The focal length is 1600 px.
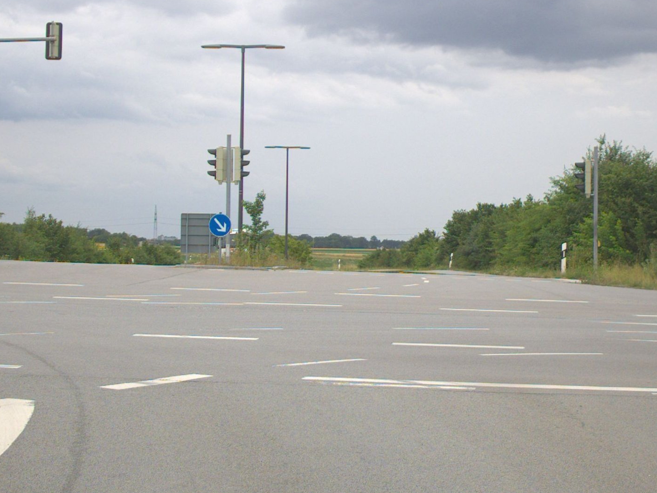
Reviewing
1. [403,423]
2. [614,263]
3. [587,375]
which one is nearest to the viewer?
[403,423]

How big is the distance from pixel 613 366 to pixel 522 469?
21.8ft

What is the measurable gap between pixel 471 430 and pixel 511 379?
10.9 ft

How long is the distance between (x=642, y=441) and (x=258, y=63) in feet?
129

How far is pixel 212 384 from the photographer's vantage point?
13.6 meters

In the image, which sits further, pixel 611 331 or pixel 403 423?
pixel 611 331

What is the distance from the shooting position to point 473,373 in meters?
15.1

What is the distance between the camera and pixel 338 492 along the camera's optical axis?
877 cm

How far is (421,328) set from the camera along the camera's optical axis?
20.1 meters

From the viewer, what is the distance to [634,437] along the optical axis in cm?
1116

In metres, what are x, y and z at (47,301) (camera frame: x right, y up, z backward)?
(-4.14, -0.80, -23.55)

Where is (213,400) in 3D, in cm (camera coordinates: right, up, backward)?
(-90, -120, -1257)

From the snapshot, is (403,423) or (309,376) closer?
(403,423)

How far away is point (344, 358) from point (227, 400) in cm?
364

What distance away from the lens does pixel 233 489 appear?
8690mm

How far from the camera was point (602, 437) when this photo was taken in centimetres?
1118

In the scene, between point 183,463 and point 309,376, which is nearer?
point 183,463

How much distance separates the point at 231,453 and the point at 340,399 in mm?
2961

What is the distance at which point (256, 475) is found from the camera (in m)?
9.20

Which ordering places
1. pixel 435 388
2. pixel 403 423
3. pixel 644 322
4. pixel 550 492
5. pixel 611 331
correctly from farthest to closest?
1. pixel 644 322
2. pixel 611 331
3. pixel 435 388
4. pixel 403 423
5. pixel 550 492

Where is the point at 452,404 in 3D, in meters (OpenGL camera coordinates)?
(0.98, -1.25, -12.73)

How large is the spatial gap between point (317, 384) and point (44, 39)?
105ft

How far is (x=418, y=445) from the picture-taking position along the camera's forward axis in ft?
34.8
